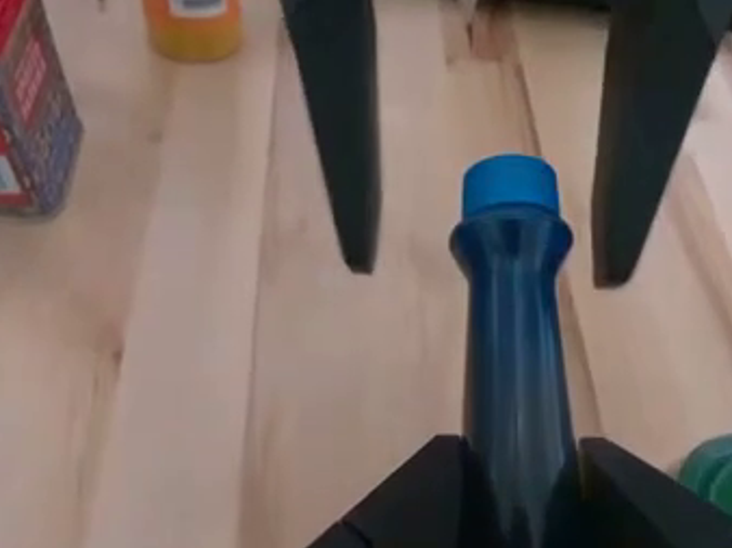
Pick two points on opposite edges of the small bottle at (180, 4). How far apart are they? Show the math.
Physical size ~ 4.3 cm
Edge pixels: (144, 4), (239, 4)
Size in pixels = 239 - 144 = 95 px
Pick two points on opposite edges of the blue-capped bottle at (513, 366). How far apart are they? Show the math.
Physical size ~ 1.5 cm
Edge pixels: (466, 368), (563, 364)
Size in pixels = sqrt((563 - 466)**2 + (368 - 364)**2) = 97 px
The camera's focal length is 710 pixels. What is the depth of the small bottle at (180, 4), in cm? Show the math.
Distance = focal length * physical size / size in pixels = 710 * 4.3 / 95 = 32.1 cm
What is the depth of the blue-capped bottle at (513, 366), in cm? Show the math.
Distance = focal length * physical size / size in pixels = 710 * 1.5 / 97 = 11.0 cm
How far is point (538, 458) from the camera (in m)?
0.098
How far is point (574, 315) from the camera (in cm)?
31.4
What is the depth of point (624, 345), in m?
0.311
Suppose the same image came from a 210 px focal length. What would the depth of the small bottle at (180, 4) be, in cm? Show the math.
Distance = focal length * physical size / size in pixels = 210 * 4.3 / 95 = 9.5 cm
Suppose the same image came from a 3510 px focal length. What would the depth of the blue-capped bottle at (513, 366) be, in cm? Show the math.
Distance = focal length * physical size / size in pixels = 3510 * 1.5 / 97 = 54.3 cm
